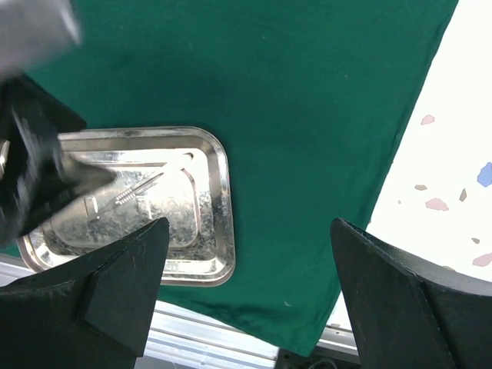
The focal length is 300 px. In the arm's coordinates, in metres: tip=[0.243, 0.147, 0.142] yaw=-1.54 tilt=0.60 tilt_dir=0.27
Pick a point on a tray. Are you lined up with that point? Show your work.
Tray: at (171, 169)
Going straight down, the gripper lands at: (274, 167)
Gap right in the image ≈ -0.096 m
Gap up in the image ≈ -0.004 m
Image right, in the arm's axes = (cos(yaw), sin(yaw)) = (cos(-1.54), sin(-1.54)) = (0.031, -1.000)
Image up, in the arm's axes = (-sin(yaw), cos(yaw)) = (1.000, 0.031)
Move = gap right × image right + gap up × image up = -0.096 × (0.031, -1.000) + (-0.004) × (1.000, 0.031) = (-0.007, 0.096) m
New position = tip + move = (0.243, 0.147) + (-0.007, 0.096) = (0.236, 0.243) m
Length of the move = √((-0.007)² + 0.096²) = 0.096 m
Lined up (within 0.02 m)? 0.096 ≥ 0.02, so no
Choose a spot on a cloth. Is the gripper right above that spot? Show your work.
Cloth: at (306, 86)
Going straight down, the gripper lands at: (274, 167)
Gap right in the image ≈ 0.025 m
Gap up in the image ≈ 0.069 m
Image right, in the arm's axes = (cos(yaw), sin(yaw)) = (cos(-1.54), sin(-1.54)) = (0.031, -1.000)
Image up, in the arm's axes = (-sin(yaw), cos(yaw)) = (1.000, 0.031)
Move = gap right × image right + gap up × image up = 0.025 × (0.031, -1.000) + 0.069 × (1.000, 0.031) = (0.070, -0.023) m
New position = tip + move = (0.243, 0.147) + (0.070, -0.023) = (0.313, 0.124) m
Length of the move = √(0.070² + (-0.023)²) = 0.074 m
Lined up (within 0.02 m)? 0.074 ≥ 0.02, so no
